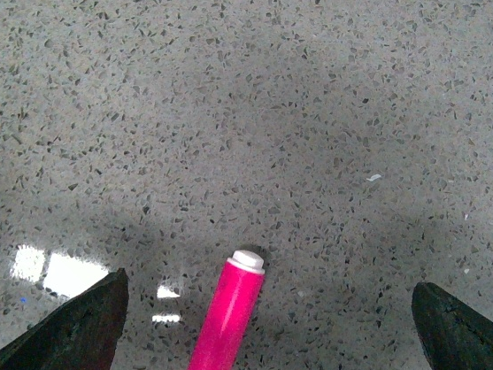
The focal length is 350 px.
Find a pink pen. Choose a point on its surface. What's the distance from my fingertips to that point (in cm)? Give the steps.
Where the fingertips would meet: pixel (270, 288), depth ≈ 10.0 cm
Pink pen: pixel (218, 344), depth ≈ 12.2 cm
Ahead = object depth − fingertip depth = 12.2 − 10.0 = 2.2 cm
Right of the fingertips ≈ -1.6 cm
Down from the fingertips ≈ 2.4 cm
Straight-line distance = √(ahead² + right² + down²) = √(2.2² + (-1.6)² + 2.4²) = 3.6 cm
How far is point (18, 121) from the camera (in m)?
0.129
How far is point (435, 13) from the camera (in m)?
0.147
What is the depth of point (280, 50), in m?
0.140
